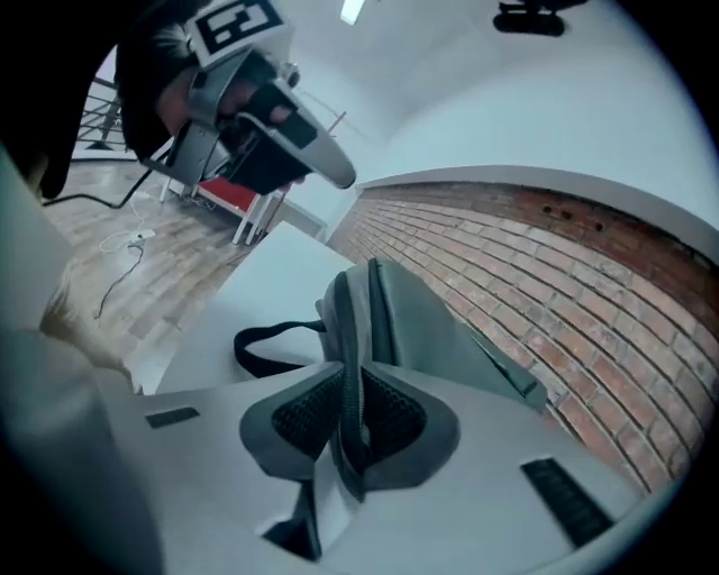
Distance between pixel (296, 130) and pixel (410, 253) please
(Unit: centimetres) Roughly is fine.
Somewhere around 87 cm.

At what distance from the camera does pixel (296, 130) appear? (Unit: centimetres) Roughly is fine.
Approximately 10 cm.

Depth estimate for pixel (227, 252), please. (Unit: centimetres) Roughly is fine.
164 cm from the camera.

Distance of pixel (324, 163) from the lens? (Unit: centimetres) Roughly is fine.
Roughly 12 cm from the viewpoint.

What's the 3D distance pixel (324, 163) to pixel (227, 252)? (Unit: centimetres) Roughly is fine.
209 cm or so.

How far back from the lens is pixel (461, 182)? (Unit: centimetres) Roughly is fine.
It's about 80 cm away.

Need the closer of pixel (410, 253) and pixel (392, 238) to the camera.
The nearer one is pixel (410, 253).

Give me the range from the camera to pixel (381, 242). (Unit: centimetres) Roughly is fine.
The camera is 121 cm from pixel (381, 242).

